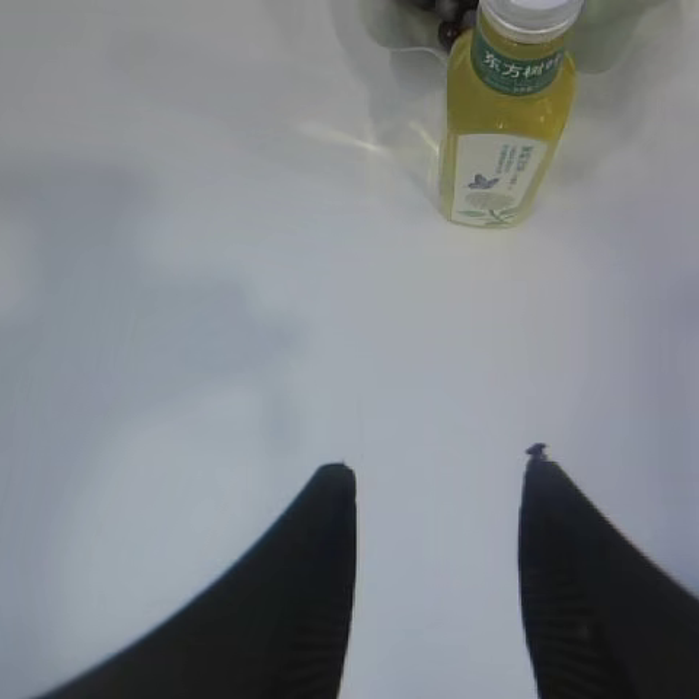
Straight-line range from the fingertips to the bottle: 23.7 cm.
